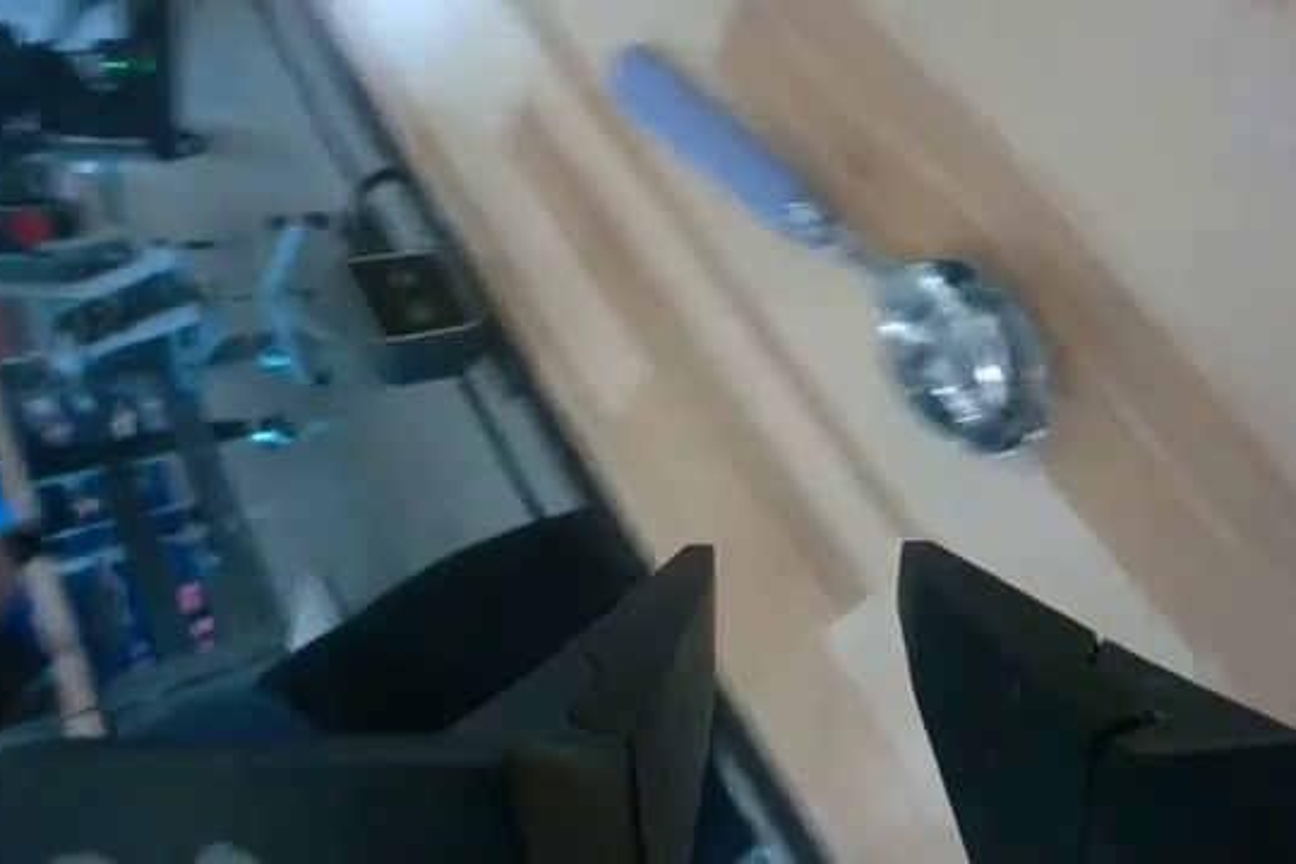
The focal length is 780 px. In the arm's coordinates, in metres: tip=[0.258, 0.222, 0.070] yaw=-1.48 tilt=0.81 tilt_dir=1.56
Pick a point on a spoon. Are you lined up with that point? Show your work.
Spoon: at (958, 339)
Spot straight below the gripper: (1065, 452)
Offset right in the image ≈ -0.019 m
Offset up in the image ≈ 0.023 m
Image right, in the arm's axes = (cos(yaw), sin(yaw)) = (cos(-1.48), sin(-1.48)) = (0.091, -0.996)
Image up, in the arm's axes = (-sin(yaw), cos(yaw)) = (0.996, 0.091)
Move = offset right × image right + offset up × image up = -0.019 × (0.091, -0.996) + 0.023 × (0.996, 0.091) = (0.021, 0.021) m
Target = tip + move = (0.258, 0.222) + (0.021, 0.021) = (0.279, 0.243) m
Length of the move = √(0.021² + 0.021²) = 0.030 m
Lined up (within 0.02 m)? 0.030 ≥ 0.02, so no
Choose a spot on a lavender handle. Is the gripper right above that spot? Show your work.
Lavender handle: at (661, 97)
Spot straight below the gripper: (1065, 452)
Offset right in the image ≈ -0.121 m
Offset up in the image ≈ 0.079 m
Image right, in the arm's axes = (cos(yaw), sin(yaw)) = (cos(-1.48), sin(-1.48)) = (0.091, -0.996)
Image up, in the arm's axes = (-sin(yaw), cos(yaw)) = (0.996, 0.091)
Move = offset right × image right + offset up × image up = -0.121 × (0.091, -0.996) + 0.079 × (0.996, 0.091) = (0.068, 0.128) m
Target = tip + move = (0.258, 0.222) + (0.068, 0.128) = (0.326, 0.350) m
Length of the move = √(0.068² + 0.128²) = 0.145 m
Lined up (within 0.02 m)? 0.145 ≥ 0.02, so no
